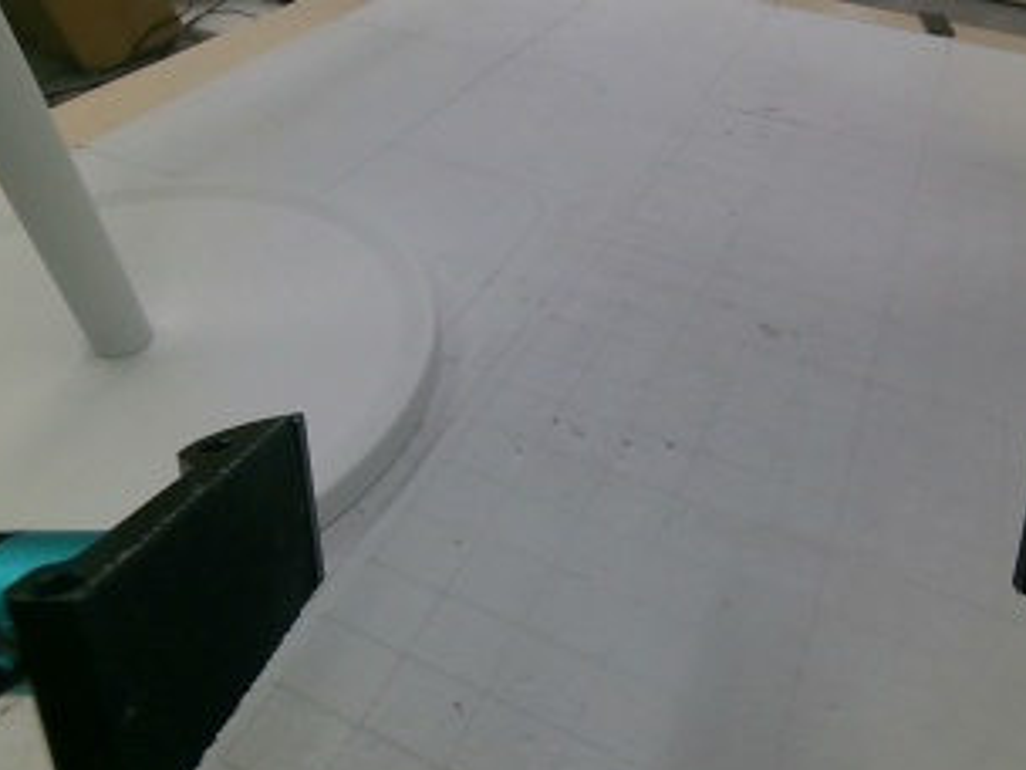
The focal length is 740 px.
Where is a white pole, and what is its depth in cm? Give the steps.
Location: (25, 187)
Opposite edges: (0, 186), (68, 148)
Span in the image = √((68 − 0)² + (186 − 148)²) = 78 px
Physical span ≈ 2.0 cm
Depth = focal length × physical span / span in the image = 740 × 2.0 / 78 = 19.0 cm
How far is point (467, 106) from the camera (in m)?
0.41
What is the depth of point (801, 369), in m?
0.27
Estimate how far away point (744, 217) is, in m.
0.35
